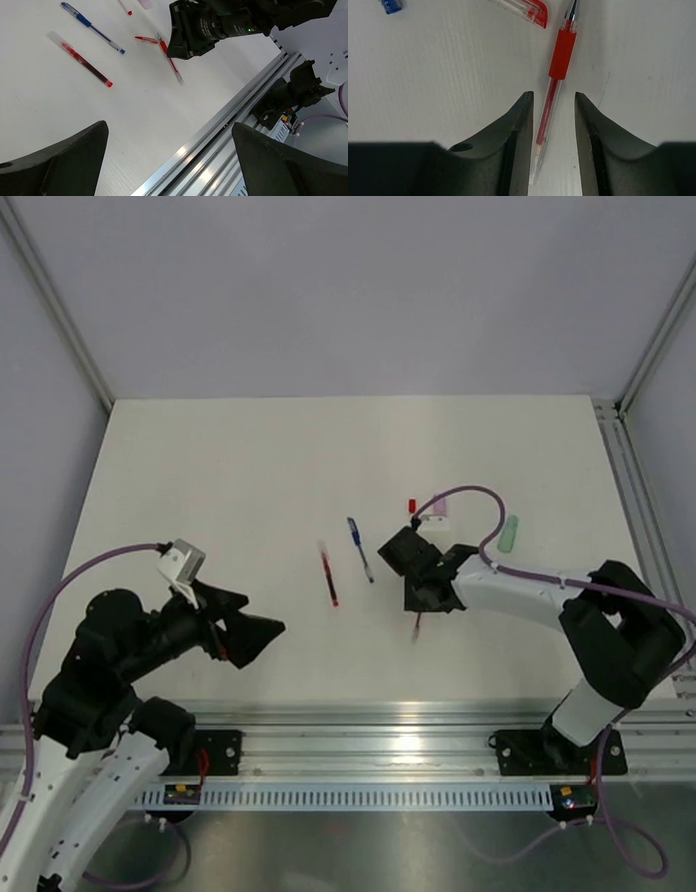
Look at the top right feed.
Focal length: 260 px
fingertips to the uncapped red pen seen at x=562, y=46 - 0.031 meters.
